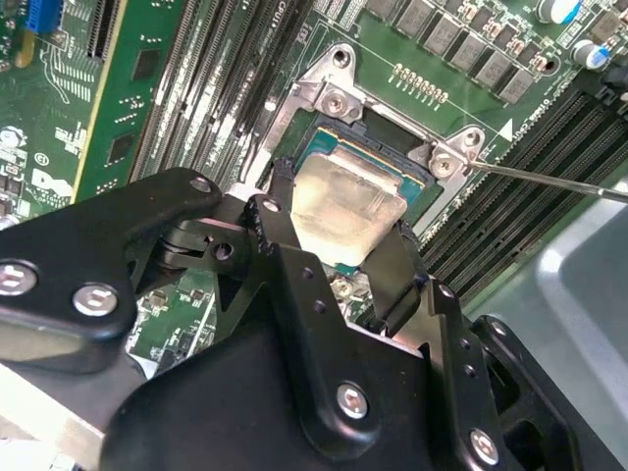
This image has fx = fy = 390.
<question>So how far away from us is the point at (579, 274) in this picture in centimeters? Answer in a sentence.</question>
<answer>The estimated depth of the point at (579, 274) from the camera is 15.6 centimeters.</answer>
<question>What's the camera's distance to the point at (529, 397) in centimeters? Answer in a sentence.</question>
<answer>Judging by eye, the point at (529, 397) is 9.3 centimeters from the camera.</answer>
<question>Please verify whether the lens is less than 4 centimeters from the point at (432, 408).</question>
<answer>nope</answer>
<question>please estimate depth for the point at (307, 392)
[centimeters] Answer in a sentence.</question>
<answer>The camera is separated from the point at (307, 392) by 6.2 centimeters.</answer>
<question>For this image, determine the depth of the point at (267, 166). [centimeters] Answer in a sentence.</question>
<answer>The range from the camera to the point at (267, 166) is 14.8 centimeters.</answer>
